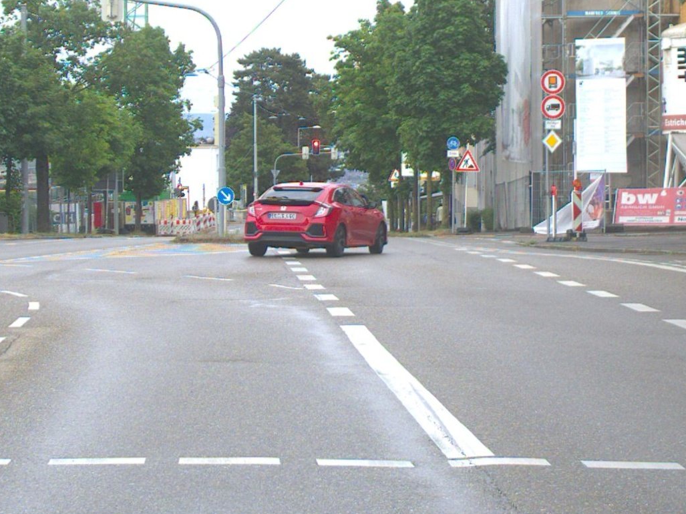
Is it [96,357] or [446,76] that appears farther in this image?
[446,76]

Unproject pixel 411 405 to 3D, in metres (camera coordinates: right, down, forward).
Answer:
(0.45, 0.96, 14.97)

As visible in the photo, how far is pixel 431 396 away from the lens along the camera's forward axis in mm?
15733

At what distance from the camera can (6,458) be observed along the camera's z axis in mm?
12120

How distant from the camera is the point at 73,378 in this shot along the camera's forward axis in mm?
17068

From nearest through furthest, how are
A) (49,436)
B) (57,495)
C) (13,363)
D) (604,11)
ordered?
(57,495) < (49,436) < (13,363) < (604,11)

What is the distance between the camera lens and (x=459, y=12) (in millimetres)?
78385

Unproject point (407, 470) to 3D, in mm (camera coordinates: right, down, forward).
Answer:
(326, 1084, 11736)

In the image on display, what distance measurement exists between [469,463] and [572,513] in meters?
1.70

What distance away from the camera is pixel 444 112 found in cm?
8001

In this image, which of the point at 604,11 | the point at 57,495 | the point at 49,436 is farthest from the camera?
the point at 604,11

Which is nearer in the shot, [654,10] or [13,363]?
[13,363]

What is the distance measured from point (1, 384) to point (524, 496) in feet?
21.1

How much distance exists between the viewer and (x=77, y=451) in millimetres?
12499

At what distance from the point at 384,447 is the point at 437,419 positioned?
1.45 m

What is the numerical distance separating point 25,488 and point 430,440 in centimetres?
283

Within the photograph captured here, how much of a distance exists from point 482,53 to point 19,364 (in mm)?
60876

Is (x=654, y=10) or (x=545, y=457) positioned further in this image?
(x=654, y=10)

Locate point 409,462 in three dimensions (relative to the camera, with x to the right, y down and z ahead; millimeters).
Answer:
(353, 1085, 12193)

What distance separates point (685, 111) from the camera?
73.6 metres

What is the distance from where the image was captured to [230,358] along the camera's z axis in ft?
62.0

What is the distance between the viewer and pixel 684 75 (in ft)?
242

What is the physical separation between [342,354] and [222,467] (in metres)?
7.56
